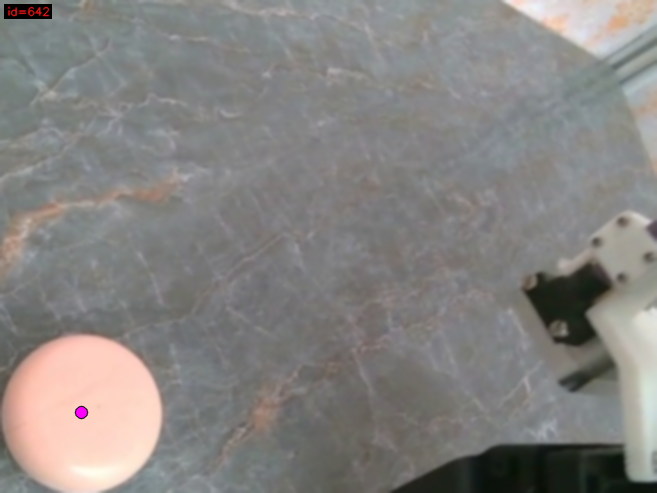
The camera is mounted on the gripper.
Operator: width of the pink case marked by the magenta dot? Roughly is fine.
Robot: 48 mm.
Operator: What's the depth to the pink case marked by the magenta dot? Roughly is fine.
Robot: 183 mm.
